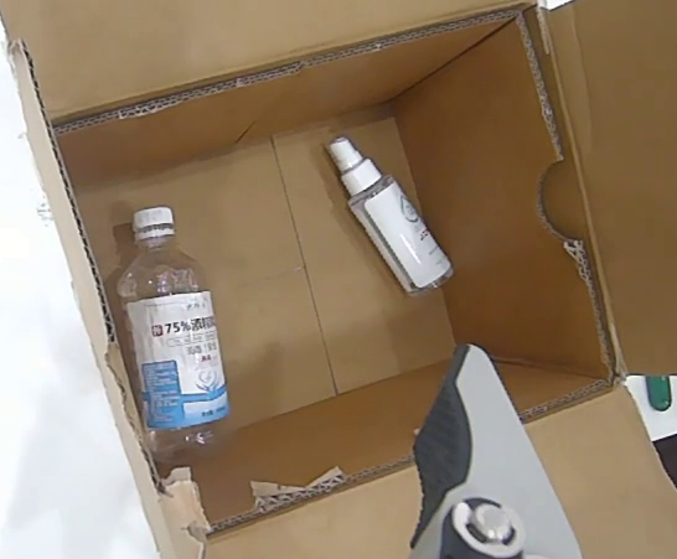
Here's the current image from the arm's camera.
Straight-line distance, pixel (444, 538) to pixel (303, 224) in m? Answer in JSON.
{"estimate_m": 0.424}
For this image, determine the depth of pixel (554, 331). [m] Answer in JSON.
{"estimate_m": 0.451}
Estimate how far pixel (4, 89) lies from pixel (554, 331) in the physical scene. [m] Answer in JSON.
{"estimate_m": 0.433}
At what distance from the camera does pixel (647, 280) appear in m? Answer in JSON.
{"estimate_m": 0.396}
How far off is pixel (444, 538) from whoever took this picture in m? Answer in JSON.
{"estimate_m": 0.088}
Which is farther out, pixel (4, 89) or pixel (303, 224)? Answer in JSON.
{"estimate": "pixel (303, 224)"}
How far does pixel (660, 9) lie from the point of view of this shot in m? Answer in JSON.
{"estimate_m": 0.361}
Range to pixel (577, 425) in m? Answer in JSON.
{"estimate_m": 0.393}
